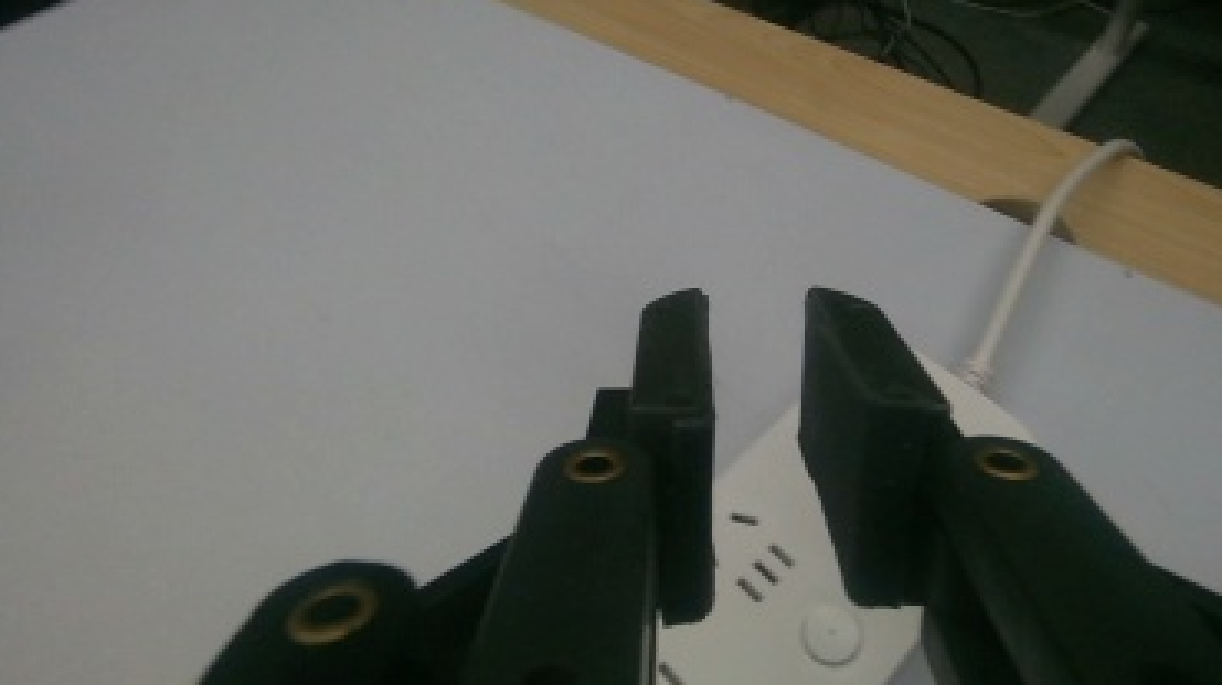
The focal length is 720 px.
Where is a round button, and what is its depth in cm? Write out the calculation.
Location: (832, 627)
Edge pixels: (803, 635), (859, 635)
Span in the image = 859 - 803 = 56 px
Actual span ≈ 1.4 cm
Depth = focal length × actual span / span in the image = 720 × 1.4 / 56 = 18.0 cm
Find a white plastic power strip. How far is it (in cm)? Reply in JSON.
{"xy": [789, 643], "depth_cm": 17.9}
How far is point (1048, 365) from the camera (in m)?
0.261
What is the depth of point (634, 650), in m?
0.051
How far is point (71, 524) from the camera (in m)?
0.238
